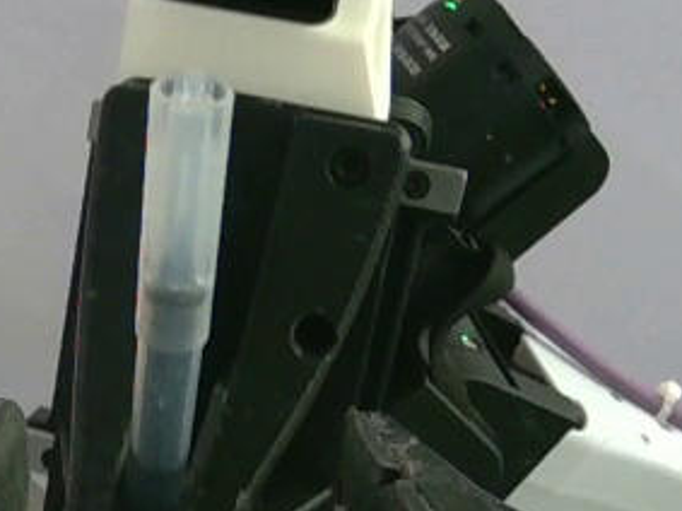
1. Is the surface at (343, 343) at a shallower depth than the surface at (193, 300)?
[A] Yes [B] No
[B]
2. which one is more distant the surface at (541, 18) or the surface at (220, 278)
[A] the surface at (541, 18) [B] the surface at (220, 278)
[A]
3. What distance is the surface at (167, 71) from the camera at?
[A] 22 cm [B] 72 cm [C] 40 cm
[A]
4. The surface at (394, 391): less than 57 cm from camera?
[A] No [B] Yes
[B]
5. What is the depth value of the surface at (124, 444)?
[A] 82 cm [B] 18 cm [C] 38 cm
[B]
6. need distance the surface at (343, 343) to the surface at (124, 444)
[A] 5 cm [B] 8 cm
[A]
